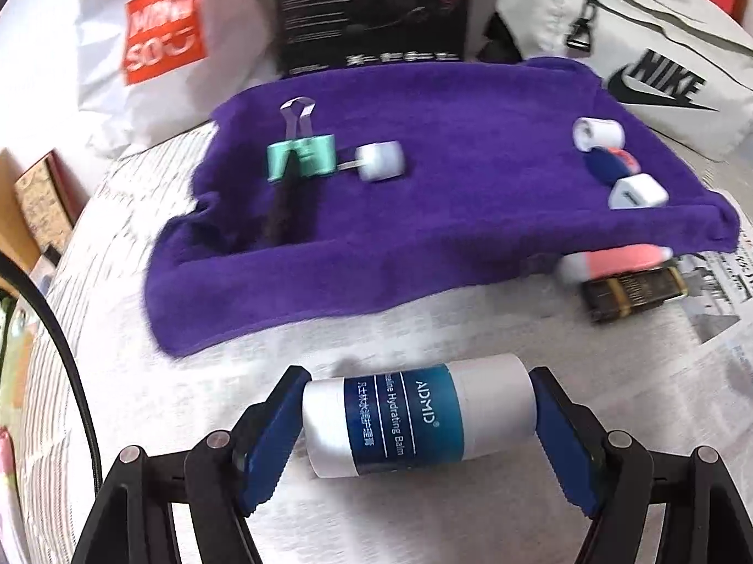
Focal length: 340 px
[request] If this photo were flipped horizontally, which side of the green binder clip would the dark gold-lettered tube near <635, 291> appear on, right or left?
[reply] left
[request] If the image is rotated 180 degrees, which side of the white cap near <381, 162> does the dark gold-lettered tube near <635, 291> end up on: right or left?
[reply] left
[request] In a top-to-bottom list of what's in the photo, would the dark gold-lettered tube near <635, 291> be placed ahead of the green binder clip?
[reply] no
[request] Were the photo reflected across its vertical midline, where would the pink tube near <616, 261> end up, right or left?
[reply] left
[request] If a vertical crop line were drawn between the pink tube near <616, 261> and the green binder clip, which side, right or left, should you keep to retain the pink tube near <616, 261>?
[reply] right
